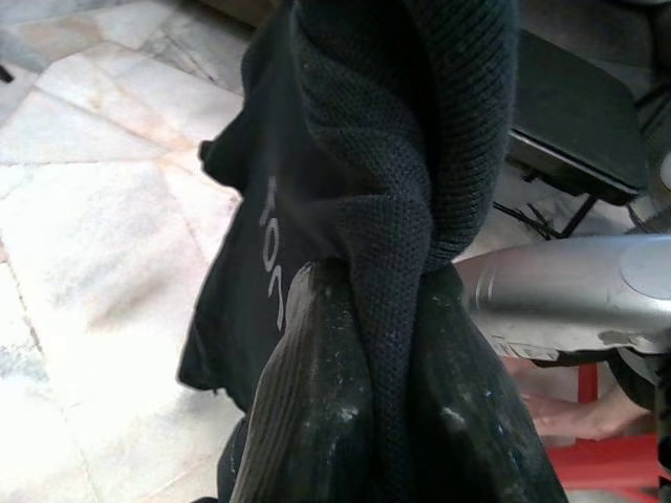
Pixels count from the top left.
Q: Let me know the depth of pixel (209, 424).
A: About 74.4 cm.
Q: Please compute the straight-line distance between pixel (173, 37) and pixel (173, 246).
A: Looks like 64.3 cm.
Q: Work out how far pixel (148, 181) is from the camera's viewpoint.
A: I'd say 91.6 cm.
